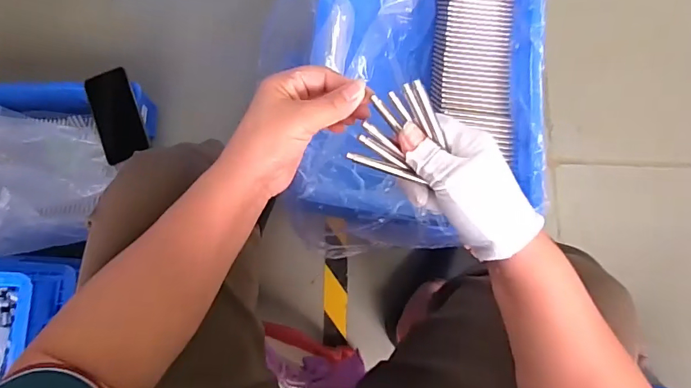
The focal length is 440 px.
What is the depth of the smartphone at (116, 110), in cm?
75.3
